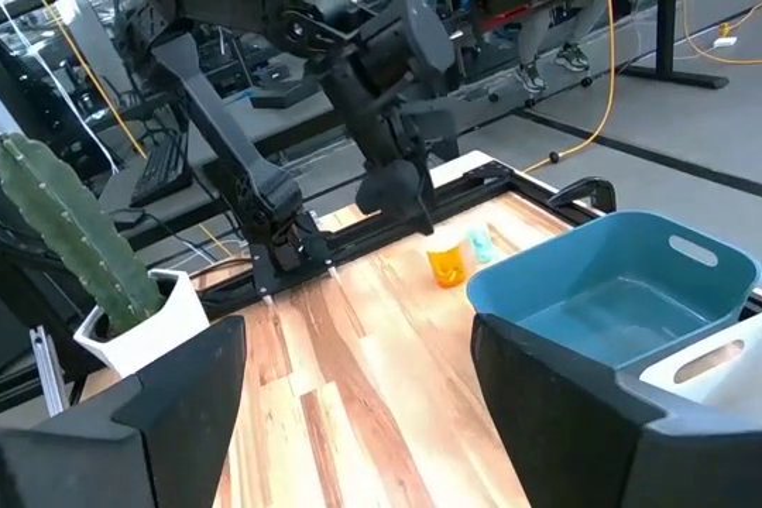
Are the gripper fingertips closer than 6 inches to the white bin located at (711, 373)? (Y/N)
N
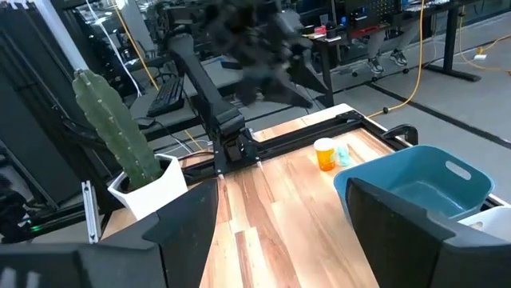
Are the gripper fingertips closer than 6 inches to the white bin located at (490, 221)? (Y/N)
N
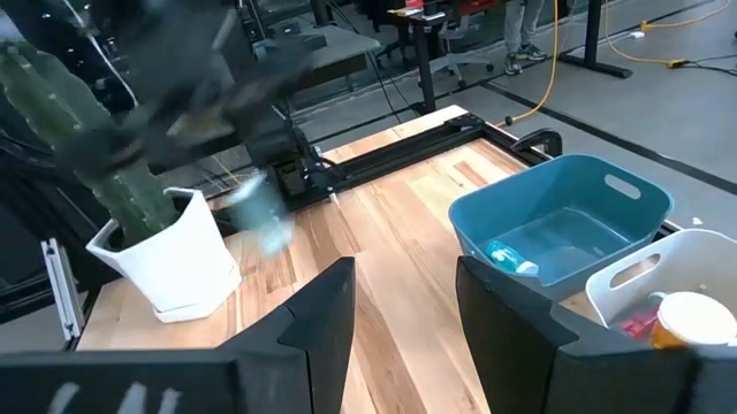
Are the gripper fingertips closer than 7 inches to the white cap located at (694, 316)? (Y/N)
N
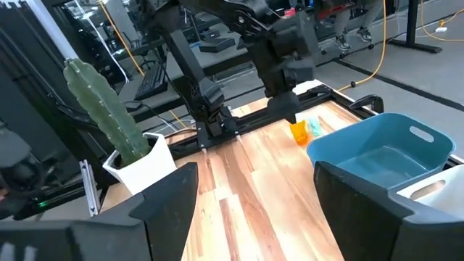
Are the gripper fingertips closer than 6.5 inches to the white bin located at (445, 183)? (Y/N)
N
